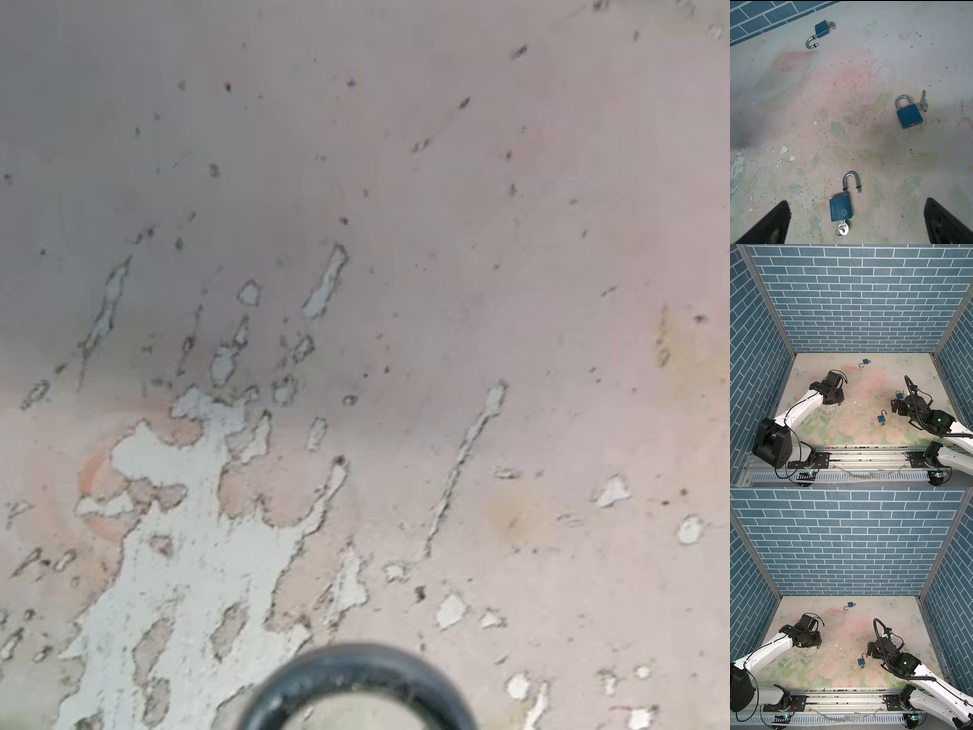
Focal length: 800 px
Question: From where this photo was taken, how far away is the spot at pixel (377, 593)? (in centimetres)
Answer: It's about 19.2 centimeters away.

Question: How much distance separates the camera from the spot at pixel (587, 651)? (in centimetres)
Answer: Its depth is about 19.2 centimeters.

Question: What's the range from the camera to the spot at pixel (31, 8)? (in centimetres)
Answer: 19.3 centimeters, roughly.

Question: Please tell me the depth of the spot at pixel (698, 694) as seen from the camera. (in centimetres)
Answer: It's roughly 19.2 centimeters from the lens.

Question: Please give distance of the spot at pixel (692, 418) from the spot at pixel (438, 493). (in centimetres)
Answer: It comes to 6.7 centimeters.

